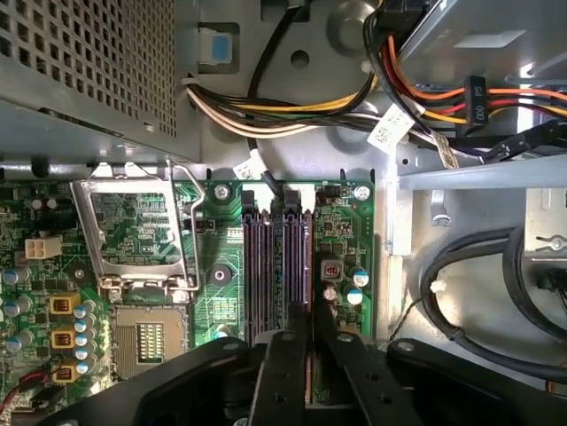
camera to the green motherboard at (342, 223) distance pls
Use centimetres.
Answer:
18.2 cm
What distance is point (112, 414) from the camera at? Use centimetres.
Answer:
7.4 cm
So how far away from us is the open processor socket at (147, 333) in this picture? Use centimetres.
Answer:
18.5 cm
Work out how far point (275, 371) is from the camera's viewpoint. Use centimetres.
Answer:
9.3 cm
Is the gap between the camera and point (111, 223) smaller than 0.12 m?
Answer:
no
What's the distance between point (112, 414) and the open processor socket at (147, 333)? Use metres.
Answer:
0.118 m
